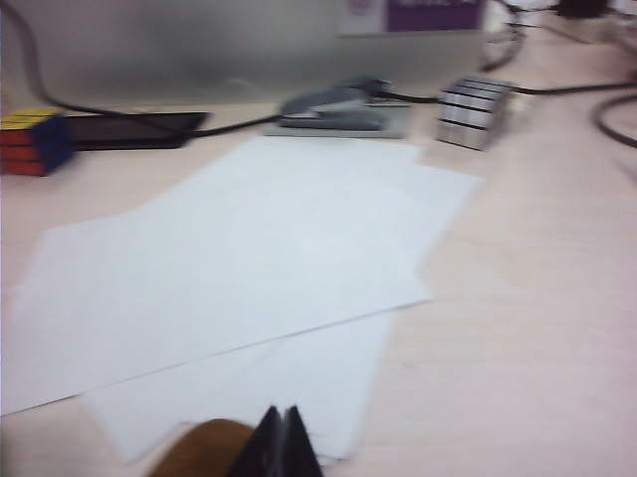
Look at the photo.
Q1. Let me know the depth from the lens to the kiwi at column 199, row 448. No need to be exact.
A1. 193 millimeters

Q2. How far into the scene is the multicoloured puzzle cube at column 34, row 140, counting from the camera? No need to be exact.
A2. 497 millimeters

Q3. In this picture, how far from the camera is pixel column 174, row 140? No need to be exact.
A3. 559 millimeters

